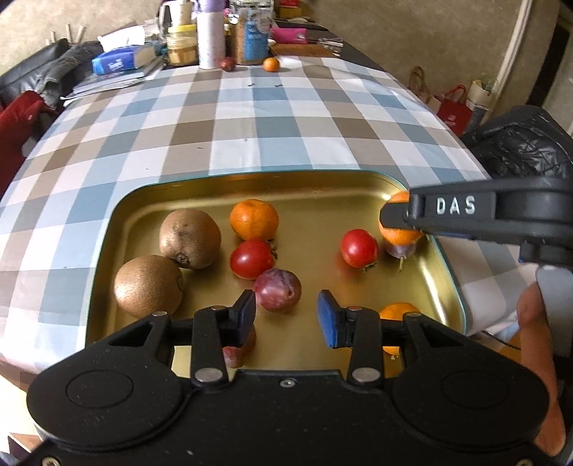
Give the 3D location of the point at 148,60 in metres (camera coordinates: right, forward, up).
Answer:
(-0.380, 0.537, 0.471)

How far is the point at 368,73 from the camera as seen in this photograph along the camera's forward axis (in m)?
0.591

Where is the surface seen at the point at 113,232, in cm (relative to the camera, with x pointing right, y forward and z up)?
(-16.7, 21.5, 0.1)

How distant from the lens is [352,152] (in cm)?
35.3

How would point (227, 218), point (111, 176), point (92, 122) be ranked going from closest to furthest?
1. point (227, 218)
2. point (111, 176)
3. point (92, 122)

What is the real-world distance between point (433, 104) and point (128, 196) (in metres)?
2.235

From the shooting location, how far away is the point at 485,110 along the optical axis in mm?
1748

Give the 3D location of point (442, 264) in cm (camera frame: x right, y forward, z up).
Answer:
(14.0, 21.4, -2.7)

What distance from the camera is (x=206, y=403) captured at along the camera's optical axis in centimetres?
4.9

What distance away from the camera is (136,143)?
0.339 m

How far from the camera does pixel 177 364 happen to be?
0.571 feet

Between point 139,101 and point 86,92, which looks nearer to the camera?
point 139,101

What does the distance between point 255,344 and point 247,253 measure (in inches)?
2.85

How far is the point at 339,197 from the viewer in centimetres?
29.0

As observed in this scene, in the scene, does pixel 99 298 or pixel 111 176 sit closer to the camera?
pixel 99 298

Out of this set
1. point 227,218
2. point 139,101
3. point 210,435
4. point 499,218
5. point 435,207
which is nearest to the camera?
point 210,435

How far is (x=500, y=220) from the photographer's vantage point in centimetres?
6.6

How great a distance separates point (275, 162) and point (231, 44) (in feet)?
1.433

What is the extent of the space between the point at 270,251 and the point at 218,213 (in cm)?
8.1

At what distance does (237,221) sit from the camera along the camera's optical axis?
0.747ft

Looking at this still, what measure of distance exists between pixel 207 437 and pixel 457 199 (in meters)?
0.108

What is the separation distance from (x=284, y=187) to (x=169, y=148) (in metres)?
0.186

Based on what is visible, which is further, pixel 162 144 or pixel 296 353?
pixel 162 144
